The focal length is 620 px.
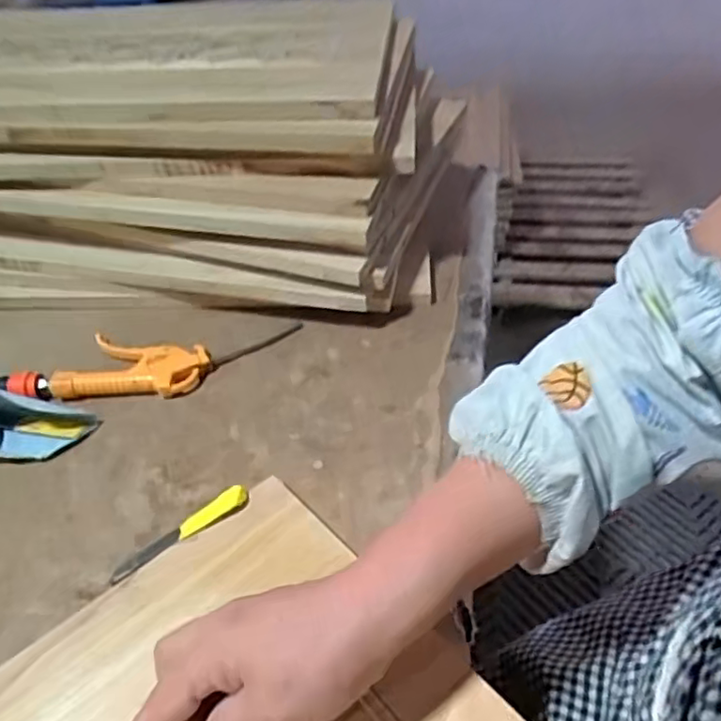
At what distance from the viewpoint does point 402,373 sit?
1.815ft

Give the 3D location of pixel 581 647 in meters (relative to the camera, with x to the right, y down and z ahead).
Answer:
(0.169, 0.219, 0.475)

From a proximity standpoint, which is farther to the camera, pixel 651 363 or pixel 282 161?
pixel 282 161

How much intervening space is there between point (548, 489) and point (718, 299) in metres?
0.120

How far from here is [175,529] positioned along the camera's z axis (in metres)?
0.442

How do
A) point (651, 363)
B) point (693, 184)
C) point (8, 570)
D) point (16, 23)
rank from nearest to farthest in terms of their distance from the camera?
1. point (651, 363)
2. point (8, 570)
3. point (16, 23)
4. point (693, 184)

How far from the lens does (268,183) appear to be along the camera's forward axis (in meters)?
0.568

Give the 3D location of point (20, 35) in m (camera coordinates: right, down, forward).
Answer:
(-0.387, -0.370, 0.707)

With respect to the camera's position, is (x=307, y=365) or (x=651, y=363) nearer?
(x=651, y=363)

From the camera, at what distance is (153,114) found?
1.818 ft

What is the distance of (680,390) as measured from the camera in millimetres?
304

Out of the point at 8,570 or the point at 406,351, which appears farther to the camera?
the point at 406,351

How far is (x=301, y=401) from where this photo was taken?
536mm

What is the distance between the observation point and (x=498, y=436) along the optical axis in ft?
1.025

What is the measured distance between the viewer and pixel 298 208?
0.553 meters

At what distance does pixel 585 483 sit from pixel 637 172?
1.934 m

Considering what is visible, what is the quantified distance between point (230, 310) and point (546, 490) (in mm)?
414

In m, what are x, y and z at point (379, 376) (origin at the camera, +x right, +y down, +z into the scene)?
(0.017, 0.015, 0.550)

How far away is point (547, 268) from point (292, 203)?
130.8 cm

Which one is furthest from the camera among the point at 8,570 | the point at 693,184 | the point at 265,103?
the point at 693,184

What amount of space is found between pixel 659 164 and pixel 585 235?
374mm

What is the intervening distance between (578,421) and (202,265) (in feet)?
1.375

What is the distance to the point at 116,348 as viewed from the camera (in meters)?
0.576
